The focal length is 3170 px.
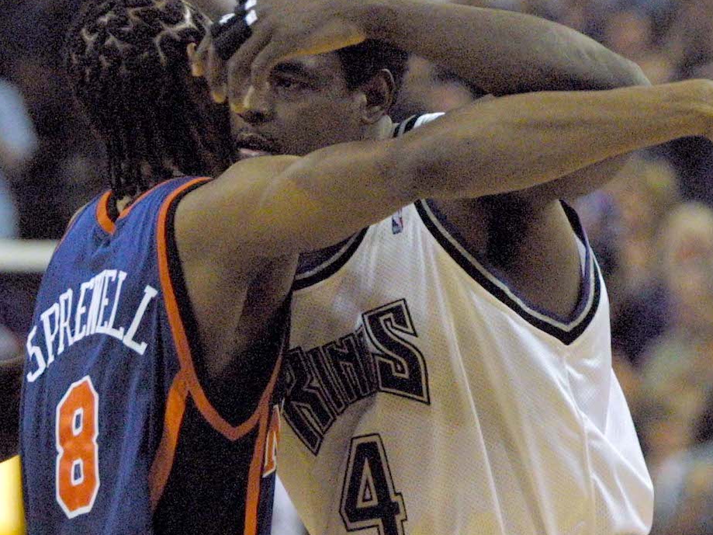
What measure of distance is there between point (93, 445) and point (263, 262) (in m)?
0.52

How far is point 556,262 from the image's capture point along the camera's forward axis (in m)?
6.53

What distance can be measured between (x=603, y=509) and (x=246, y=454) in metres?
1.03

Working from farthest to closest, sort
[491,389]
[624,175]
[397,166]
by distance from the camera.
[624,175] → [491,389] → [397,166]

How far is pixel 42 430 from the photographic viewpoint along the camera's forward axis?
6.19 meters

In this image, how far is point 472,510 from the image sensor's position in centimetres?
646

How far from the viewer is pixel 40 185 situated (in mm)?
17599

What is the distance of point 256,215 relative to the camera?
554 centimetres

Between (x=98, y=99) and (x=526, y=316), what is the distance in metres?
0.99

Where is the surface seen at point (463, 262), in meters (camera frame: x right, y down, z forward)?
(0.22, -0.01, 6.44)

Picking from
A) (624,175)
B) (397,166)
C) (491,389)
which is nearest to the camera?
(397,166)

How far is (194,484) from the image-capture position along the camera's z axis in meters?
5.85

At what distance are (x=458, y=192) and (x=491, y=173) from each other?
0.10 metres

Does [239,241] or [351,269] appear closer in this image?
[239,241]

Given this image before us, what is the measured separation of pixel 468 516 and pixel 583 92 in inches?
46.1

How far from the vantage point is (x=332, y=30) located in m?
5.69

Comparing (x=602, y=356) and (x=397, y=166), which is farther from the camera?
(x=602, y=356)

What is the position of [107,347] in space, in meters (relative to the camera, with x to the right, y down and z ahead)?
(-0.47, 0.15, 5.91)

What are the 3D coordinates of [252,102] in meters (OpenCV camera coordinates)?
(-0.21, -0.33, 6.37)

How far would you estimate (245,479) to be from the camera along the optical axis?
19.6ft

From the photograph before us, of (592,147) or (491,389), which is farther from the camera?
(491,389)

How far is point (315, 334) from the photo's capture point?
21.6 feet

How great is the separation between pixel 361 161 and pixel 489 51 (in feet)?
1.57
